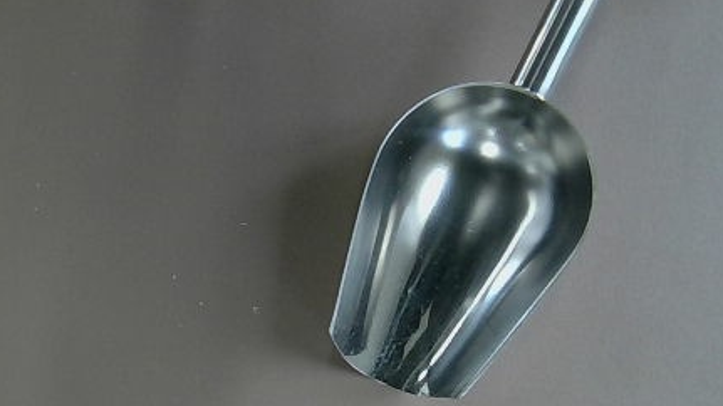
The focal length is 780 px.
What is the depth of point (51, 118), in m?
0.388
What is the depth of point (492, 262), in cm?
35.6
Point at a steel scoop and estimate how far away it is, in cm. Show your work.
Location: (462, 254)
Endpoints: (410, 110), (591, 176)
Apparent size = √((591 - 410)² + (176 - 110)²) = 193 px
True size ≈ 8.3 cm
Depth = focal length · true size / apparent size = 780 · 8.3 / 193 = 33.5 cm
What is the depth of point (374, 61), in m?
0.380
